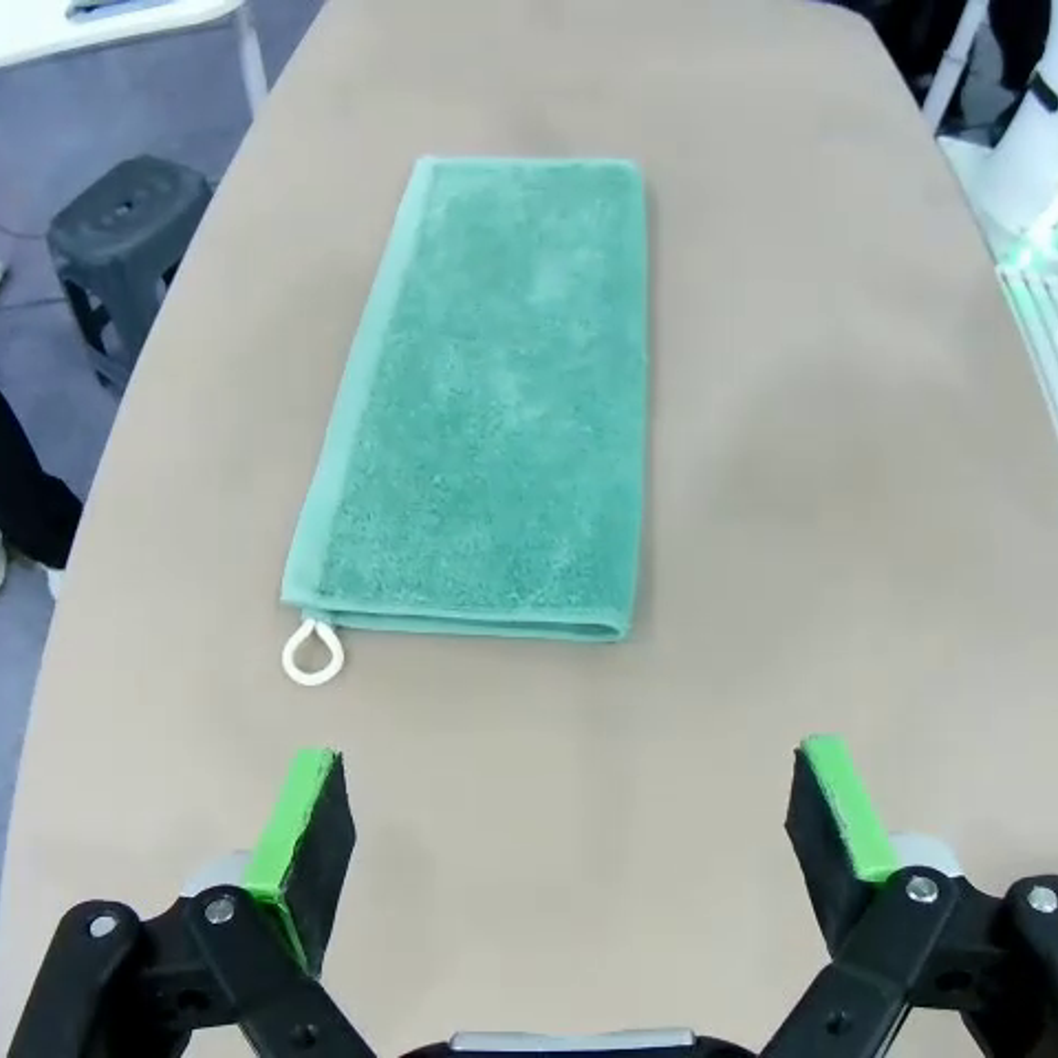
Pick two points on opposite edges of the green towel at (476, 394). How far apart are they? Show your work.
Physical span ≈ 17.2 cm
Endpoints: (341, 387), (645, 403)
Apparent span = √((645 - 341)² + (403 - 387)²) = 304 px
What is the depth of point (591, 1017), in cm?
30.1
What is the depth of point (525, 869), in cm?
32.9
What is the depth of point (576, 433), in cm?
42.9
